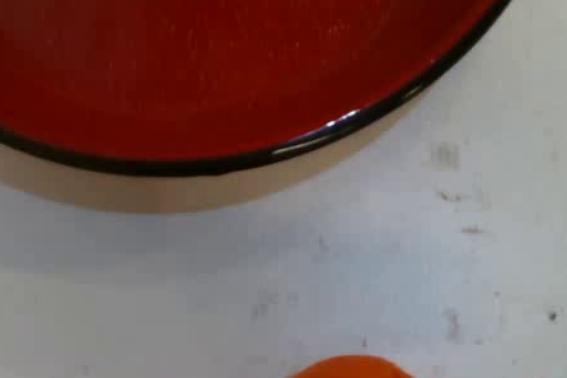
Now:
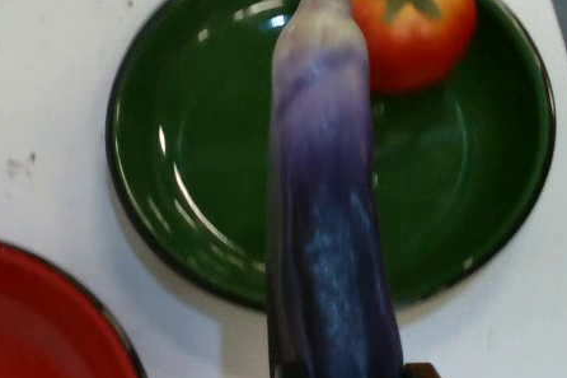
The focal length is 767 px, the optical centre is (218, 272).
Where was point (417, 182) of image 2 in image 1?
out of view
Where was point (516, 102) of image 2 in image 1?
out of view
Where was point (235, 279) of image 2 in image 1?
out of view
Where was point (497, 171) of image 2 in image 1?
out of view
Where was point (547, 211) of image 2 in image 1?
out of view
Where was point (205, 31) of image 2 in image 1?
out of view
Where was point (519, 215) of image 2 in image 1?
out of view
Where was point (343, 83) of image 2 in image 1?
out of view
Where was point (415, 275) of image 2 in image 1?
out of view
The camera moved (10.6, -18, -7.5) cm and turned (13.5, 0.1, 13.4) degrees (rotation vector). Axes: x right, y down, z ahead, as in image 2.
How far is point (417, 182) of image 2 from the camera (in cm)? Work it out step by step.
Match in image 1: out of view, so can't triangulate
Depth by eye ≈ 40.6 cm
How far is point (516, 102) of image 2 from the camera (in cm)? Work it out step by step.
Match in image 1: out of view, so can't triangulate
Depth by eye ≈ 39.9 cm
